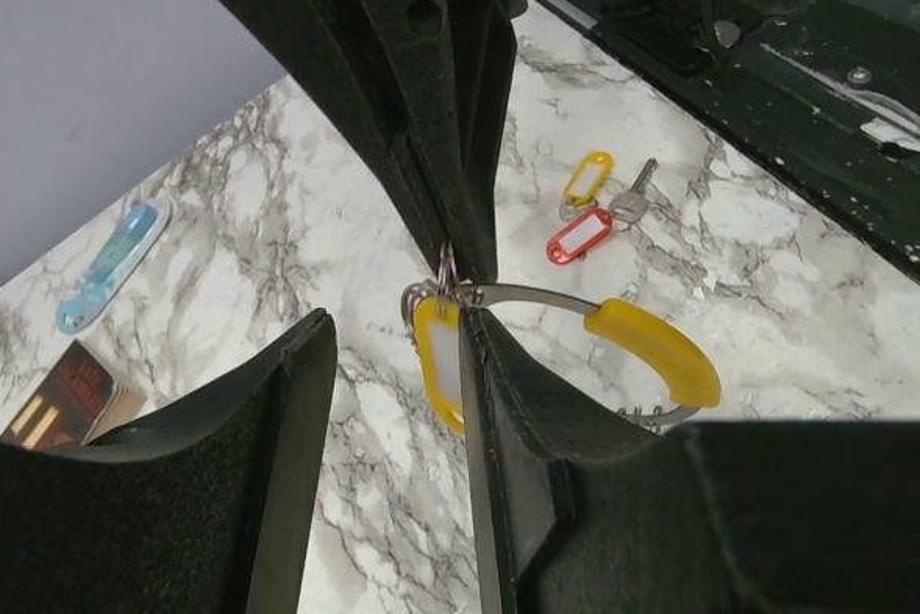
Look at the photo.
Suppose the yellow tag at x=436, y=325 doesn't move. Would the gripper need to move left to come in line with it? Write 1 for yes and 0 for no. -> 0
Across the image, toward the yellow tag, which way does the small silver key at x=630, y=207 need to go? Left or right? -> left
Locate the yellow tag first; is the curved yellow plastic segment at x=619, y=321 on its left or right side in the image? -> right
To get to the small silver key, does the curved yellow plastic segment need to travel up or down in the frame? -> up
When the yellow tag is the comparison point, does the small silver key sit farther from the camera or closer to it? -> farther
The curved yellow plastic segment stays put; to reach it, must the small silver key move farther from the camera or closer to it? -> closer
